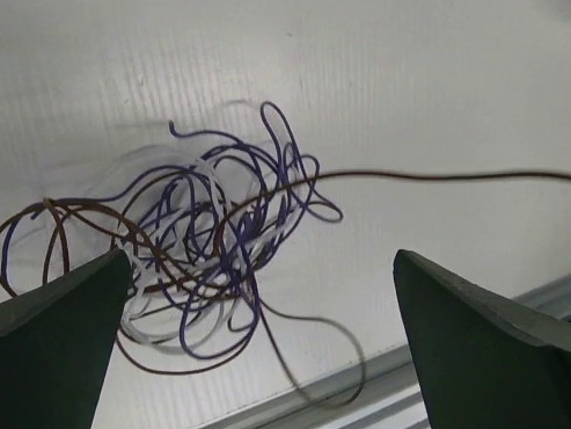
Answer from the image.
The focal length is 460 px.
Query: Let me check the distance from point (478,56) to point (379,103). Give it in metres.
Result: roughly 0.087 metres
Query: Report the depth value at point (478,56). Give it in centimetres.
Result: roughly 31.3 centimetres
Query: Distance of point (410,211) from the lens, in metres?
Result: roughly 0.318 metres
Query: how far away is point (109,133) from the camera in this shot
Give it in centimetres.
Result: roughly 22.0 centimetres
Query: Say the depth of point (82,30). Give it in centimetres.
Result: roughly 20.4 centimetres
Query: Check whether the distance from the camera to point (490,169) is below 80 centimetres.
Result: yes
